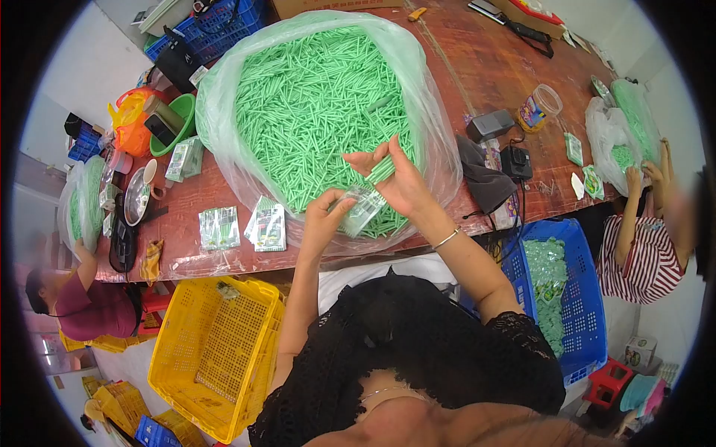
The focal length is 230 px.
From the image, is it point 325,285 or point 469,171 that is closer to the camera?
point 469,171

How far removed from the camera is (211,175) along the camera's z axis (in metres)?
0.537

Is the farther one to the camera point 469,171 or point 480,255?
point 469,171

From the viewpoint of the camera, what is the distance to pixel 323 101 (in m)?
0.465

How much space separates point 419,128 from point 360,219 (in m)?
0.232

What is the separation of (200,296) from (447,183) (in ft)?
3.162

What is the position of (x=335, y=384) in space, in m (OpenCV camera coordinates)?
(-0.032, 0.182, 0.212)

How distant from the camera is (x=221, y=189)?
52.4 cm

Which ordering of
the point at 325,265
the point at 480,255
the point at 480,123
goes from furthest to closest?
the point at 325,265
the point at 480,123
the point at 480,255

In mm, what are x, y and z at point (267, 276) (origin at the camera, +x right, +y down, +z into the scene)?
(-371, 199, 810)

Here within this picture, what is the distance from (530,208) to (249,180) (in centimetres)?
69.9

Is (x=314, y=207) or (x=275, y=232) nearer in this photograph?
(x=314, y=207)

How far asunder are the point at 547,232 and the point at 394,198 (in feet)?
2.492

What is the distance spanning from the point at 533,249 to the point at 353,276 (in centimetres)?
72.6

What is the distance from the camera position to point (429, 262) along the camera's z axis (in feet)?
1.963

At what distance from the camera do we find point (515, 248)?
1.970 feet

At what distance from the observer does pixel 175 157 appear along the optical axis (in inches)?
18.29

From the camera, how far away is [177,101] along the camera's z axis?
20.56 inches

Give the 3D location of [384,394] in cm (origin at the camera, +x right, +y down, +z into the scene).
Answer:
(2.2, 17.7, 19.0)

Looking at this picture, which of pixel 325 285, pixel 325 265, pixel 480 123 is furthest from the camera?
pixel 325 265

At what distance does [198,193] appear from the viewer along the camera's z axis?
53.0cm

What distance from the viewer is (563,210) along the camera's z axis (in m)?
0.474

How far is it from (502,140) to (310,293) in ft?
1.960
